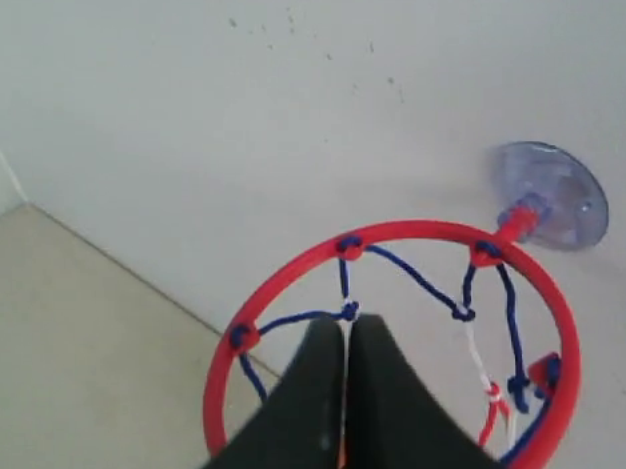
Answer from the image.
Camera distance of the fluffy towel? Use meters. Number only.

Fluffy towel not found

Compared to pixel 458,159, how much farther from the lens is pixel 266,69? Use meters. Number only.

0.056

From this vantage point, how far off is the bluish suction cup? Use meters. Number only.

0.191

